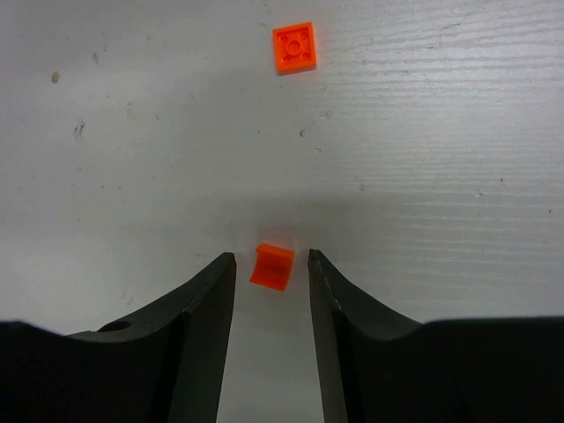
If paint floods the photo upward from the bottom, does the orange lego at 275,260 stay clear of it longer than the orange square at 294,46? No.
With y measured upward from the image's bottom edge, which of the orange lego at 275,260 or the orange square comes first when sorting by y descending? The orange square.
